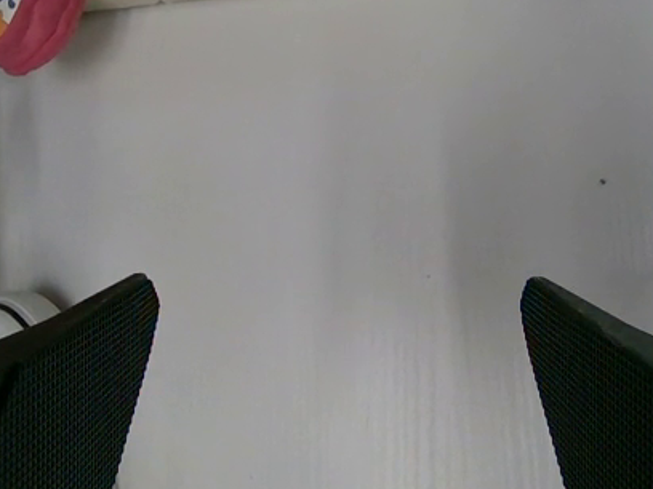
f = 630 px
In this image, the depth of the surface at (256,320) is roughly 13.1 in.
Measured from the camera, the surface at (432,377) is 10.8 in away.
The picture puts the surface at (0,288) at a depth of 18.9 in.
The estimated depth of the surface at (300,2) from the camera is 12.7 in.
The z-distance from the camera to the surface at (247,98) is 13.5 in.
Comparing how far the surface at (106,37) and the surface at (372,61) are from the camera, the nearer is the surface at (372,61).
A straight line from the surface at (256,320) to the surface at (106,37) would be 9.0 in long.
